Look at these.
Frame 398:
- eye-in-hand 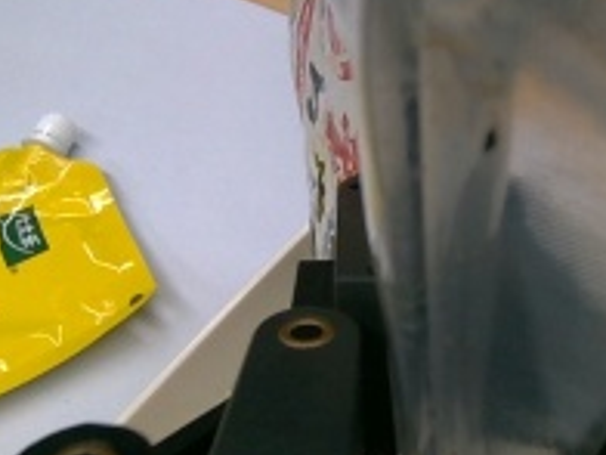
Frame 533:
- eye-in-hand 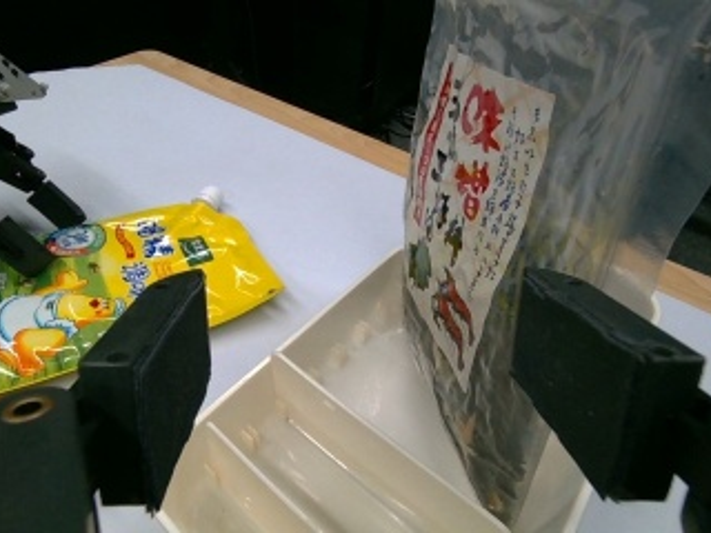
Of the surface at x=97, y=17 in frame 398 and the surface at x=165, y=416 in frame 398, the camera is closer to the surface at x=165, y=416 in frame 398.
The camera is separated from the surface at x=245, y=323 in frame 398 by 24.8 centimetres.
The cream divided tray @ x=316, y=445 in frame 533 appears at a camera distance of 25.8 centimetres.
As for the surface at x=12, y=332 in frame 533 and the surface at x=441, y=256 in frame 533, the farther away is the surface at x=12, y=332 in frame 533.
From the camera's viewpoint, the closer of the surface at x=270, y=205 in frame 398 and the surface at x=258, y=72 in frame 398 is the surface at x=270, y=205 in frame 398.
